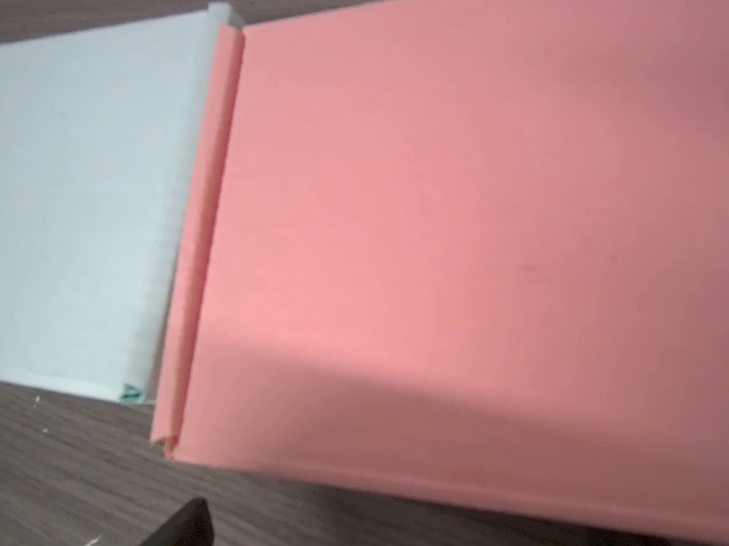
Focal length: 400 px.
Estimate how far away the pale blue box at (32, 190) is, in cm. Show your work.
True size: about 10.2 cm
Endpoints: (0, 380), (60, 35)
Size in pixels = sqrt((60 - 0)^2 + (380 - 35)^2) = 350 px
Depth = focal length * true size / size in pixels = 400 * 10.2 / 350 = 11.7 cm
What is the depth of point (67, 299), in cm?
10.5
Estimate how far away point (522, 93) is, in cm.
8.6
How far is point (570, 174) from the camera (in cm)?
8.0
